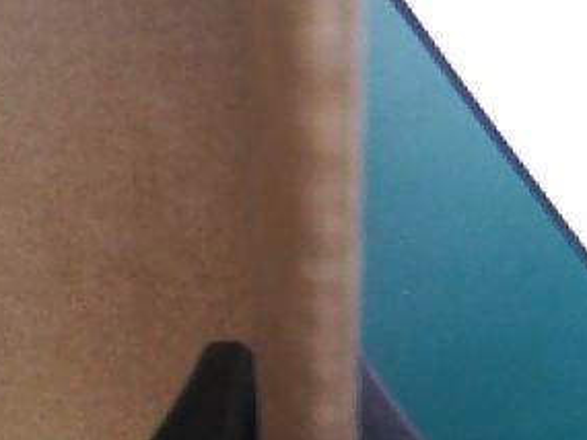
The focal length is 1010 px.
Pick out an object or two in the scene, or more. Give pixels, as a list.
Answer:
- raised board wall (299, 11)

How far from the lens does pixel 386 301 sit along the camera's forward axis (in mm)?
234

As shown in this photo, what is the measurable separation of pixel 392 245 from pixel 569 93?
5.3 cm

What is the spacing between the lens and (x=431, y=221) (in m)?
0.231

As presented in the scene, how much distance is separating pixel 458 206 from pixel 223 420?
141 millimetres

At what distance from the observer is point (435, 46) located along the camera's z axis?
0.733 feet

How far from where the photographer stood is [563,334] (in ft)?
0.791

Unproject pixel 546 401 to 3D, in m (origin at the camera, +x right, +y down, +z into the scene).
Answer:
(0.059, 0.042, 0.244)

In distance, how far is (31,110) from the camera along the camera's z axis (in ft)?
0.497

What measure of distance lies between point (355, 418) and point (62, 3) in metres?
0.080

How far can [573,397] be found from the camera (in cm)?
24.5

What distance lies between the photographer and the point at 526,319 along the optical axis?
0.239 metres

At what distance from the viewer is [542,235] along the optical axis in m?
0.235

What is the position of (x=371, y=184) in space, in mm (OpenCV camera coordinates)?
(17, -8, 228)

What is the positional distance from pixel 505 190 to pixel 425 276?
2.7 centimetres
